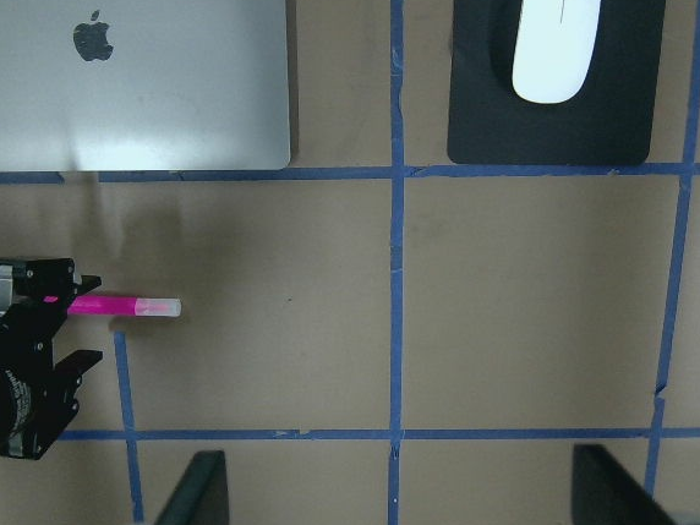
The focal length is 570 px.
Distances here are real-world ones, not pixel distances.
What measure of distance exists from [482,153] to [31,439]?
15.33 inches

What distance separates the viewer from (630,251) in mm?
487

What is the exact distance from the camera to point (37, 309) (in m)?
0.382

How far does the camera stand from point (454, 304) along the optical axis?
501mm

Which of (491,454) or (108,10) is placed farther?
(491,454)

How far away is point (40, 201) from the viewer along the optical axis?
48.8 cm

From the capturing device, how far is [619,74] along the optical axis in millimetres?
453

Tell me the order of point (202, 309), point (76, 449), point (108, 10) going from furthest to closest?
point (76, 449) → point (202, 309) → point (108, 10)

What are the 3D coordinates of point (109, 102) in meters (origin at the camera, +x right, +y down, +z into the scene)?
(-0.194, -0.129, 0.459)

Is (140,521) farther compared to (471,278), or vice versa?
(140,521)

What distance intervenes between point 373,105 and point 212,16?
0.144 meters

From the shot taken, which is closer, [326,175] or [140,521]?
[326,175]

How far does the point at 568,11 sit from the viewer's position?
16.59 inches

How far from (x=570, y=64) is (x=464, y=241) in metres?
0.161

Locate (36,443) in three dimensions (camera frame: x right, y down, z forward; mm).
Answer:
(-204, 118, 372)

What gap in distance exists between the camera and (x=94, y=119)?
46.2 centimetres

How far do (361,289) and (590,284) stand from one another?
0.654ft

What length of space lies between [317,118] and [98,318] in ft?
0.866

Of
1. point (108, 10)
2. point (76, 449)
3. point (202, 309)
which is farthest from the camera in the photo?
point (76, 449)

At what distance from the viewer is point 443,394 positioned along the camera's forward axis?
0.522m

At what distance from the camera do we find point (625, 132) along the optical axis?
1.518 ft

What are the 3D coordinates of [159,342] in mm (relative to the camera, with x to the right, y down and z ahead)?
(-171, 72, 515)

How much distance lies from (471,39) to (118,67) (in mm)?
282
